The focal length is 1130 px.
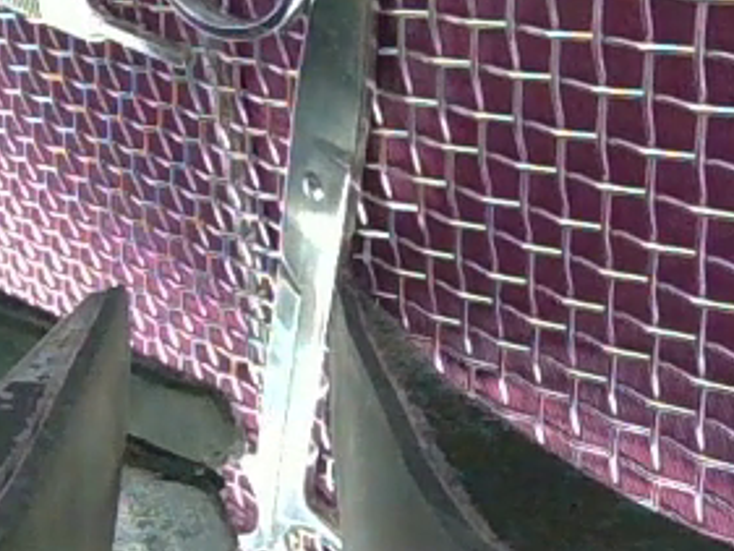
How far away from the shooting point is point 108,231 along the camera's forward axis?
0.200m

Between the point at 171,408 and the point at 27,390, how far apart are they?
62 millimetres

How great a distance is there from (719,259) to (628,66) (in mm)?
21

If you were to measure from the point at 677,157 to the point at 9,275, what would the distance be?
171mm

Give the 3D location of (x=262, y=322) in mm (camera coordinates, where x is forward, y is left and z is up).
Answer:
(177, 17, -7)

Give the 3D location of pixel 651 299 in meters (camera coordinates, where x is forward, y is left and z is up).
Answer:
(0.122, -0.029, -0.002)

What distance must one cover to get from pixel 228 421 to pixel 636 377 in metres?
0.068

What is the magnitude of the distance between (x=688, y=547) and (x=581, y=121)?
55mm

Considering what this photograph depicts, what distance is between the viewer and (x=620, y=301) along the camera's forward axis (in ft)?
0.414

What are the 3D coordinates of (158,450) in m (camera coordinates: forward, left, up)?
(0.156, 0.029, -0.024)

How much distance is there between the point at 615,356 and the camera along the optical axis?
130 millimetres

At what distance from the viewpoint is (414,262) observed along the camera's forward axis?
0.148 m

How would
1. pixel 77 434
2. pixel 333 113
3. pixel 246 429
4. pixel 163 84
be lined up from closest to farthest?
pixel 77 434, pixel 333 113, pixel 163 84, pixel 246 429

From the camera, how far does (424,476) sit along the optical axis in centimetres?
8.9

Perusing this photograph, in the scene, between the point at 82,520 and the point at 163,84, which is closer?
the point at 82,520

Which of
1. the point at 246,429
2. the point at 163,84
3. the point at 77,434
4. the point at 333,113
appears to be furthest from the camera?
the point at 246,429

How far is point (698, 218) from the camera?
11.3cm

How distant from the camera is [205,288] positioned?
7.31 inches

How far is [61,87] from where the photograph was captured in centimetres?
18.8

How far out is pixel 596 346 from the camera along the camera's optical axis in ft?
0.432

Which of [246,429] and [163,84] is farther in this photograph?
[246,429]

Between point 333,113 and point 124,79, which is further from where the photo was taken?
point 124,79

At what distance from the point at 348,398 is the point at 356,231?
0.031 meters
